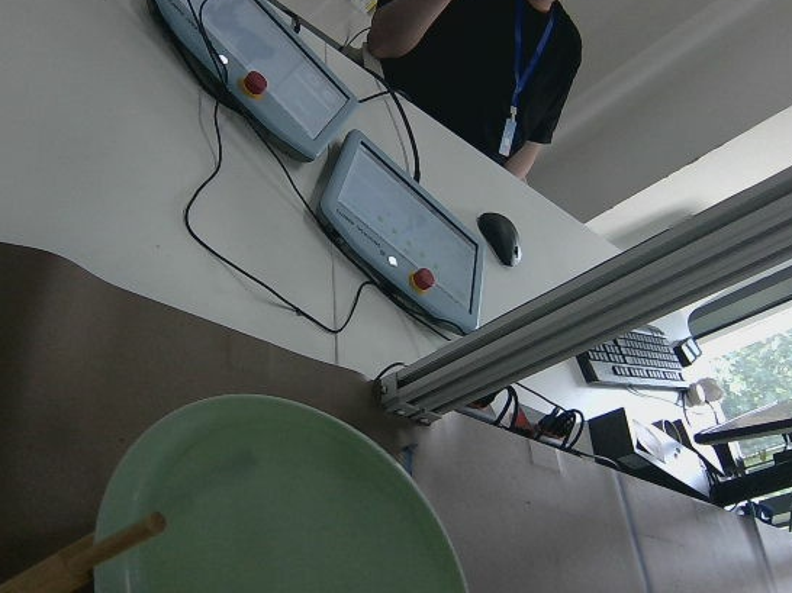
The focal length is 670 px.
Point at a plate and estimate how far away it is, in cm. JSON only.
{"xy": [282, 499], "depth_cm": 35.3}
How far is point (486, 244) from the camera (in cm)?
120.5
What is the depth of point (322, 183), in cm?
95.2
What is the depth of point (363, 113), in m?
1.127
